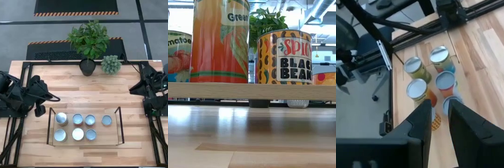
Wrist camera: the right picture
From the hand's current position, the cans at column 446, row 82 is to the right.
